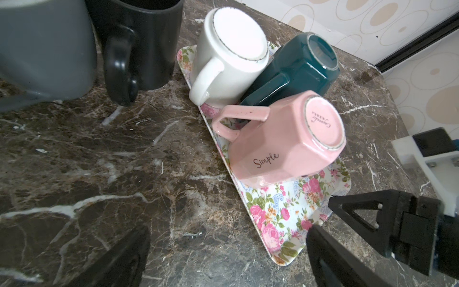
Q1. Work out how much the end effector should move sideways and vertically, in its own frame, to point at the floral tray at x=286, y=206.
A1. Right: 86 millimeters, then down: 91 millimeters.

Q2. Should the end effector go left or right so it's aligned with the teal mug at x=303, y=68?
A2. Right.

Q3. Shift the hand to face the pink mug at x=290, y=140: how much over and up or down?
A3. Right: 55 millimeters, then up: 29 millimeters.

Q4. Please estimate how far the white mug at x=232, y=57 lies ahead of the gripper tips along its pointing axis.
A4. 122 millimeters.

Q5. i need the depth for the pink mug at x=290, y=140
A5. 135 millimeters.

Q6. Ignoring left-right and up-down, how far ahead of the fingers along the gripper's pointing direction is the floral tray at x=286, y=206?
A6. 105 millimeters.

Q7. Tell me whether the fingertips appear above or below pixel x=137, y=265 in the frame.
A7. Above.

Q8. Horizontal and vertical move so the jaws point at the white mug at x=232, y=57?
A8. Right: 7 millimeters, then up: 88 millimeters.

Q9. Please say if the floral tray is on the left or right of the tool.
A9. Right.

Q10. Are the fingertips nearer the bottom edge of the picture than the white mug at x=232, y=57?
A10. Yes.

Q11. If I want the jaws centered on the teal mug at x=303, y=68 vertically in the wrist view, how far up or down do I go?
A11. Up: 79 millimeters.

